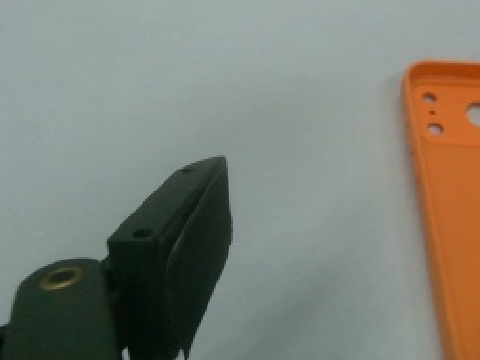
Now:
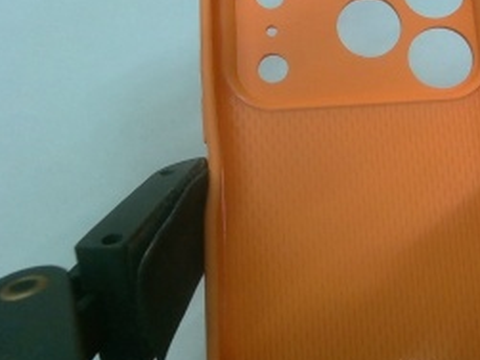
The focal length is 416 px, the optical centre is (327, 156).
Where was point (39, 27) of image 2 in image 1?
[178, 24]
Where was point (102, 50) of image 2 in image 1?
[232, 43]
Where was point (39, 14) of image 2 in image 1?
[176, 15]
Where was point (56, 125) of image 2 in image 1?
[204, 91]
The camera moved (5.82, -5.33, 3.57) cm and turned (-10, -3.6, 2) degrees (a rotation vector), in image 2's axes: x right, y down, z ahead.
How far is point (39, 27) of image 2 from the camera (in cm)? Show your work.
Same point in image 1: (178, 24)
Lens distortion: small
With the camera's turn undone = (178, 24) rotated by (10, 3.6, -2) degrees = (191, -52)
Disparity in x = 191 - 39 = 152 px
Pixels from centre = 191 - 327 = -136 px
Depth = (focal length * move right - pixels from centre * move ahead) / disparity = (416 * 5.82 - (-136) * 3.57) / 152 = (2421.12 - (-485.52)) / 152 = 2906.64 / 152 = 19.1 cm
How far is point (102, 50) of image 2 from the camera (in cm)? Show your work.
Same point in image 1: (232, 43)
Lens distortion: small
With the camera's turn undone = (232, 43) rotated by (10, 3.6, -2) degrees = (249, -34)
Disparity in x = 249 - 102 = 147 px
Pixels from centre = 249 - 327 = -78 px
Depth = (focal length * move right - pixels from centre * move ahead) / disparity = (416 * 5.82 - (-78) * 3.57) / 147 = (2421.12 - (-278.46)) / 147 = 2699.58 / 147 = 18.4 cm
